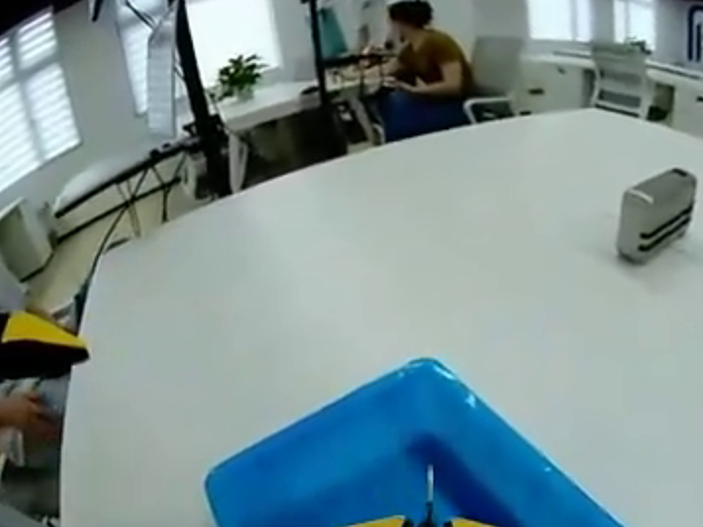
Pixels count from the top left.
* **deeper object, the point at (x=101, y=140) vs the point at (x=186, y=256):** point at (x=101, y=140)
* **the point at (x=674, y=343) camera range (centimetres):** 22
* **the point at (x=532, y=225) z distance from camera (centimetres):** 40
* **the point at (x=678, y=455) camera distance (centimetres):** 15
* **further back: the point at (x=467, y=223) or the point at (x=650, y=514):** point at (x=467, y=223)
